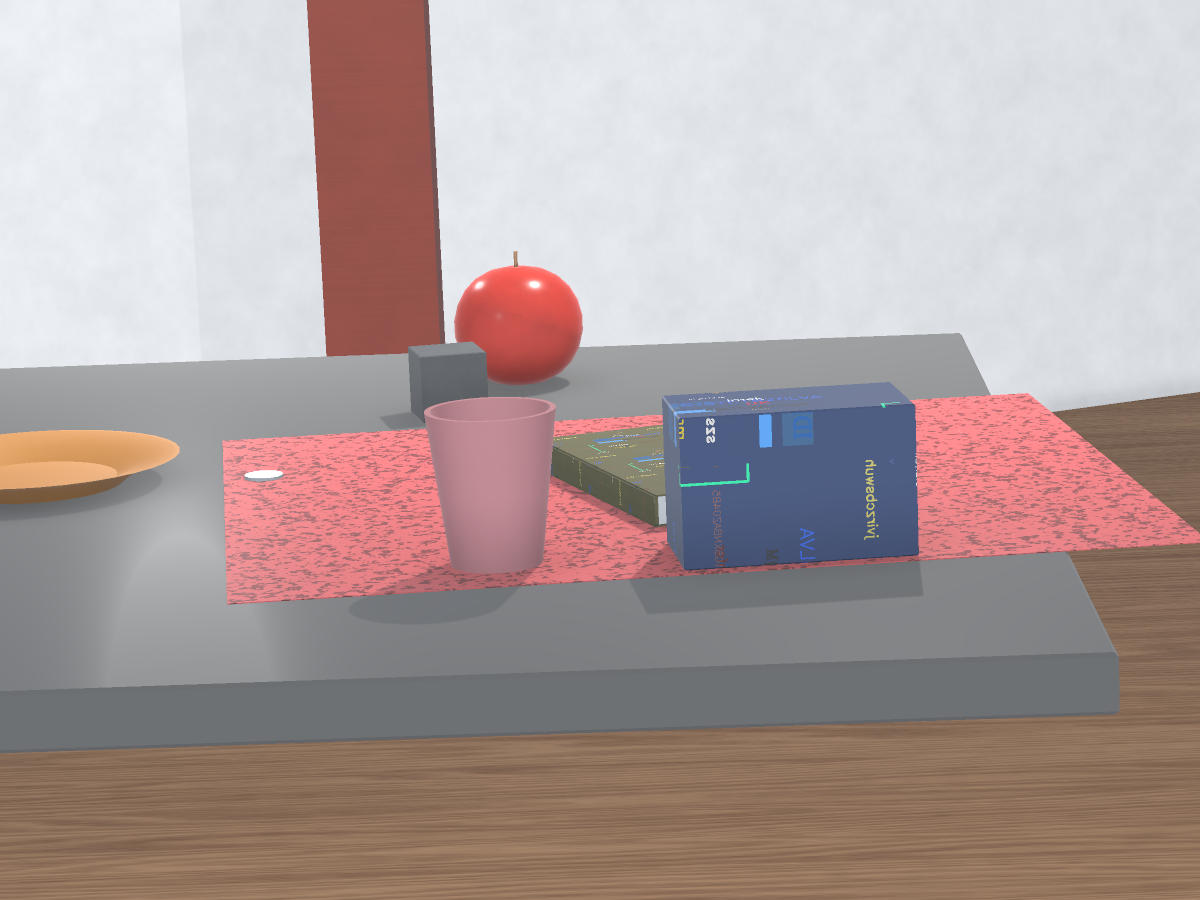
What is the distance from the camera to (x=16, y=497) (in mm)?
2096

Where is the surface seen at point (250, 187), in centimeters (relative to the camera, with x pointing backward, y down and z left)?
(-484.2, -34.3, 45.7)

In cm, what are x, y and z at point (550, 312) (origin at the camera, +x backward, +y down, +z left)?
(-237.1, -8.8, 3.2)

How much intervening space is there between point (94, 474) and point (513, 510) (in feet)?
1.235

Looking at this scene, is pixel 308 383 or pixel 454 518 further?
pixel 308 383

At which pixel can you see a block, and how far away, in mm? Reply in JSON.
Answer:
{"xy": [446, 374], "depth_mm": 2290}

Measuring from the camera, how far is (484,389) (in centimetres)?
229.7

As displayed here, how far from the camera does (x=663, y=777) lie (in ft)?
12.036

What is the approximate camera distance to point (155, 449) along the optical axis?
217.6cm

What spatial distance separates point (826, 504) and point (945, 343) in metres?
0.641

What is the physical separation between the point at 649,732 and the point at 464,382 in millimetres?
1579

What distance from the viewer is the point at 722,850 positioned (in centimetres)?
342.9

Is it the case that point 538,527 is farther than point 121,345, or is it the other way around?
point 121,345

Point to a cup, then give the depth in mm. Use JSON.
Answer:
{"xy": [493, 479], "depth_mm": 1869}

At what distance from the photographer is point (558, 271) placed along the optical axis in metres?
5.052

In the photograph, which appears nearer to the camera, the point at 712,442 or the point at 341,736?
the point at 341,736

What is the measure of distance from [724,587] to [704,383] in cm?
56.1

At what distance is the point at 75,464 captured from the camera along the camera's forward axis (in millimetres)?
2189

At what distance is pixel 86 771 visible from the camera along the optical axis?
3.772 metres
